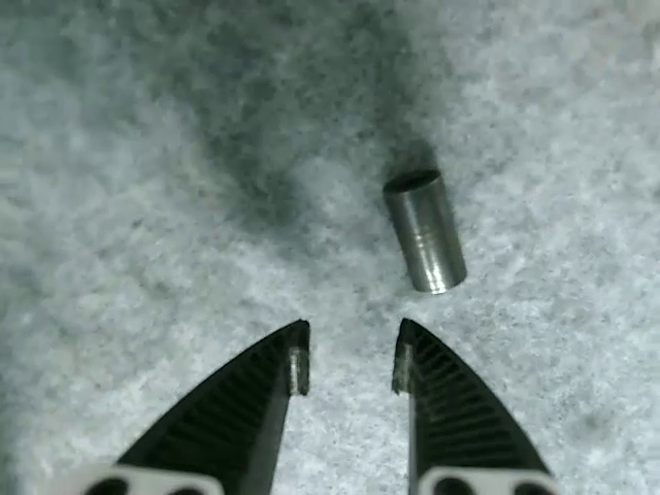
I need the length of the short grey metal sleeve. The longest measurement of the short grey metal sleeve is around 3.7 cm.
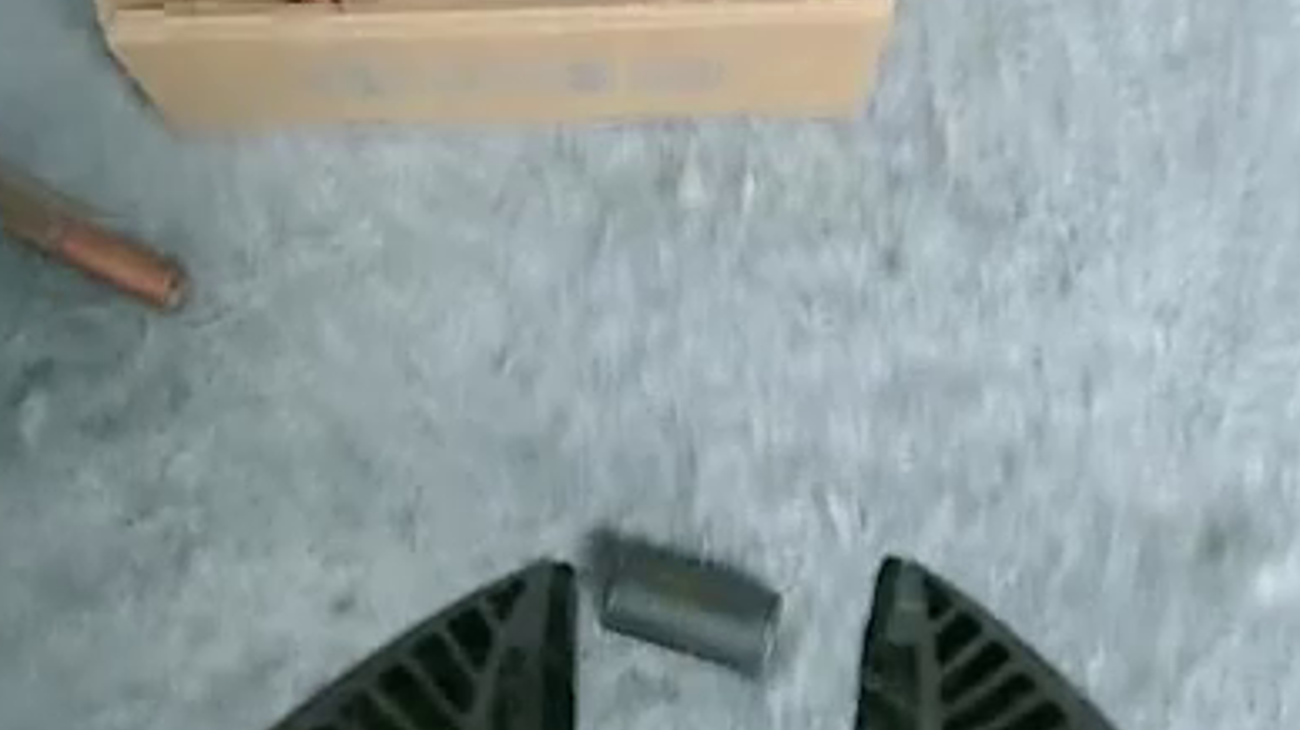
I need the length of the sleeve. The longest measurement of the sleeve is around 4.2 cm.
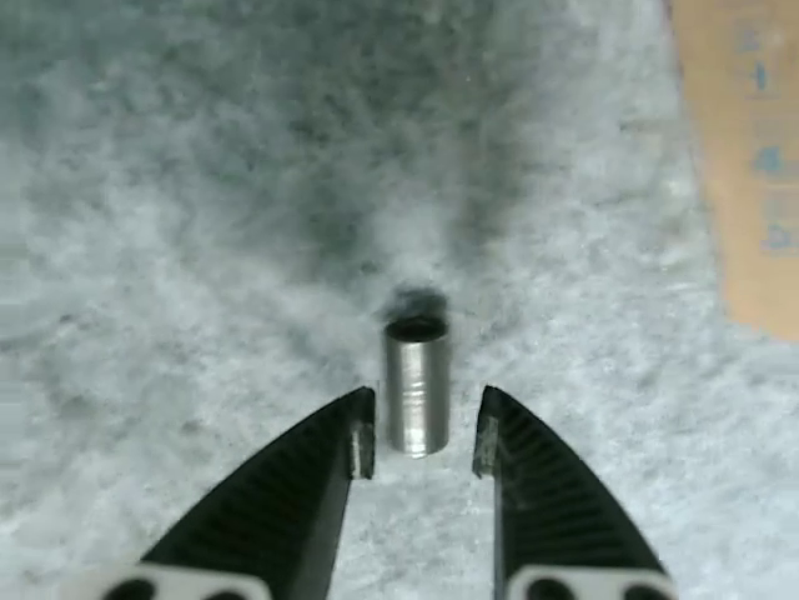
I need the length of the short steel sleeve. The longest measurement of the short steel sleeve is around 3.8 cm.
